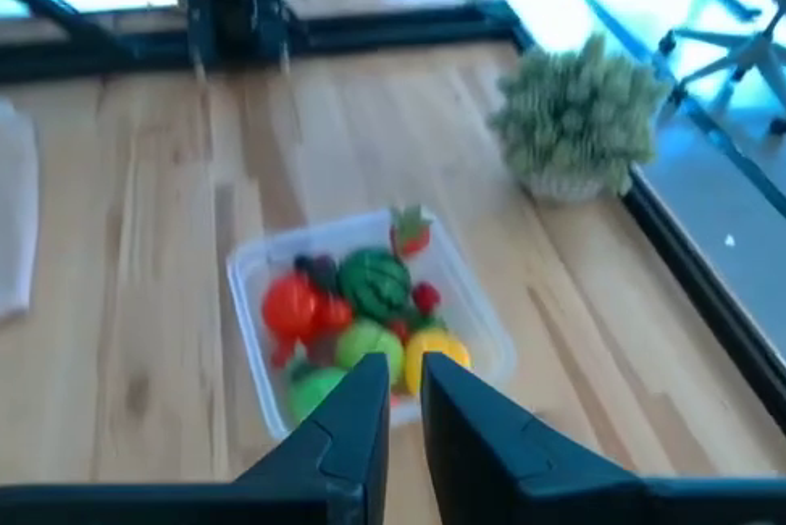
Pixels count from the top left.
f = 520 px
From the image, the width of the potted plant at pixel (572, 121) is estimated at 135 millimeters.
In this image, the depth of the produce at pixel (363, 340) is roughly 394 millimeters.
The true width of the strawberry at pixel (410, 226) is 33 millimeters.
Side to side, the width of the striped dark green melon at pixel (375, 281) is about 54 millimeters.
